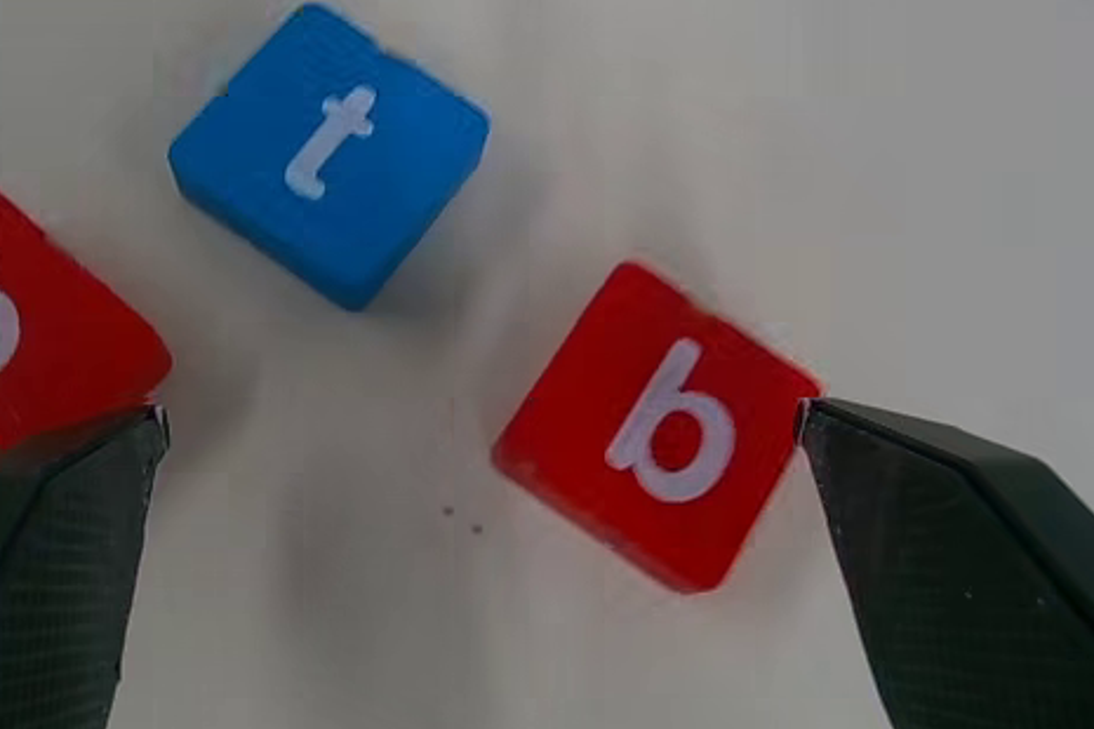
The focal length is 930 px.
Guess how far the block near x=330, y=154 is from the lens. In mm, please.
In camera coordinates, the block near x=330, y=154 has a depth of 125 millimetres.

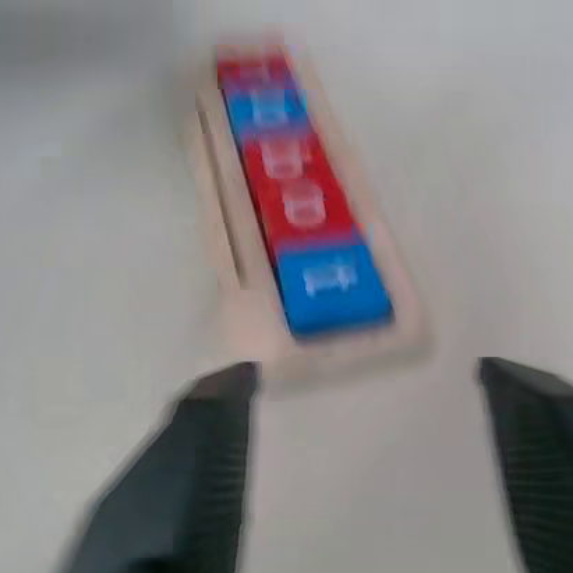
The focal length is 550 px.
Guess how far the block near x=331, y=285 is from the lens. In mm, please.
In camera coordinates, the block near x=331, y=285 has a depth of 189 millimetres.

